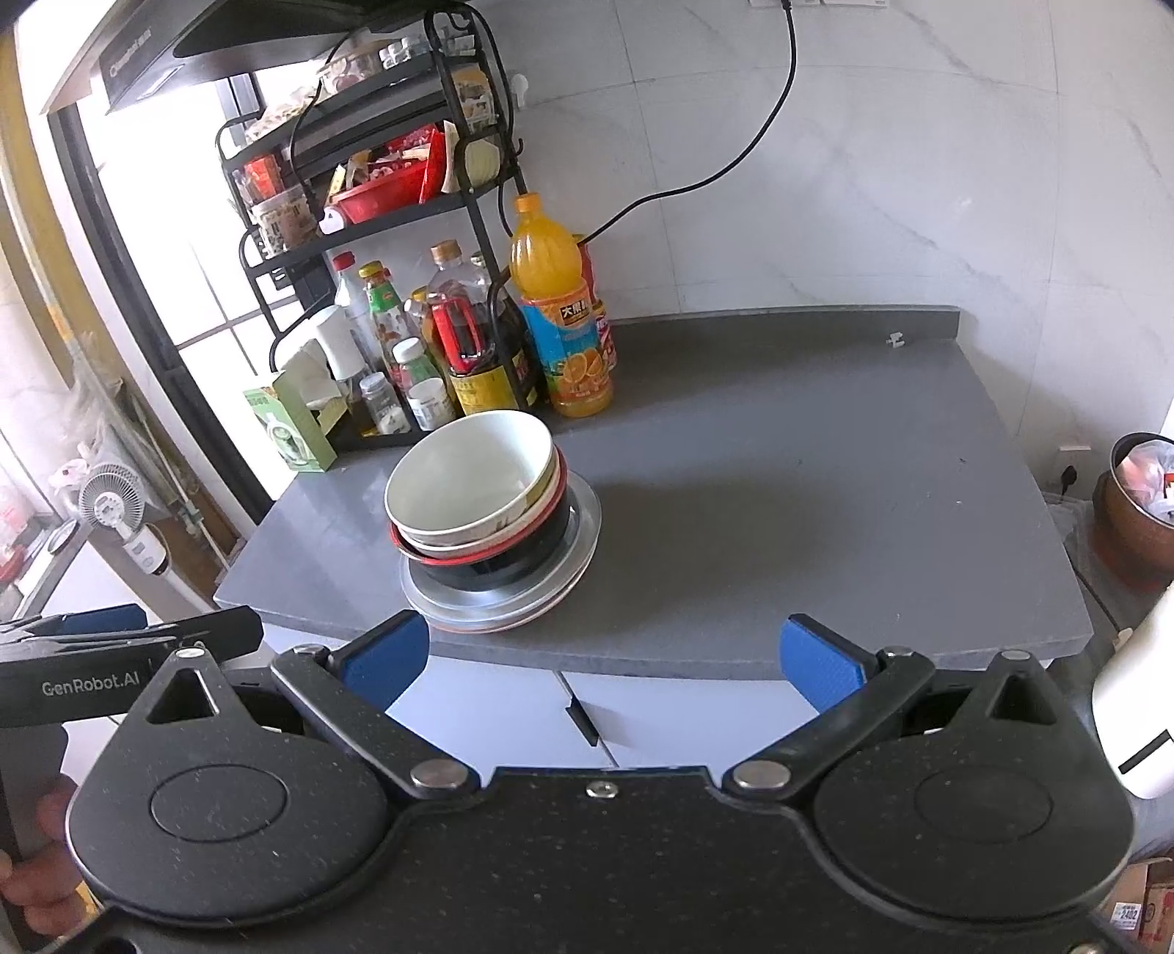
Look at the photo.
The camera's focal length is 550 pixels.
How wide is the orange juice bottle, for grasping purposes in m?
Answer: 0.078 metres
